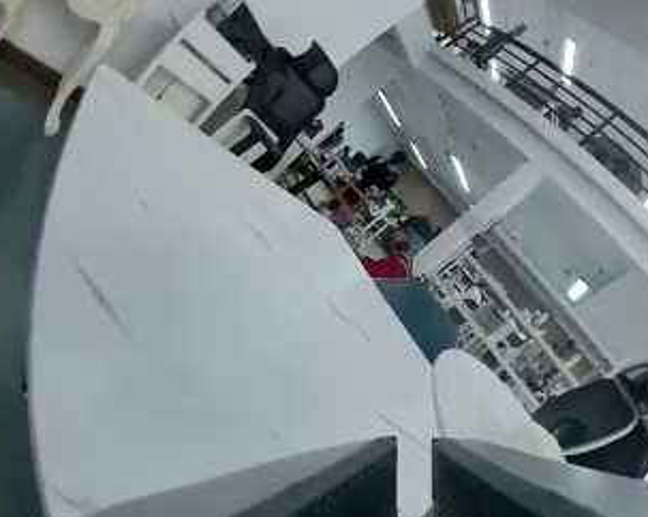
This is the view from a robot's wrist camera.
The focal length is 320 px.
**Need depth of the spot at (341, 396) from the camera. Answer in cm.**
I'd say 32 centimetres.

**Identify whichever of the spot at (638, 246) and the spot at (546, 148) lies farther from the camera.**
That's the spot at (546, 148).

**What is the depth separation between the spot at (388, 394) and the spot at (244, 63), the farther of the two, in cm?**
The spot at (244, 63) is farther by 89 centimetres.

**Tell me the distance from the viewpoint to the spot at (503, 112). Answer in cm.**
304 centimetres from the camera.

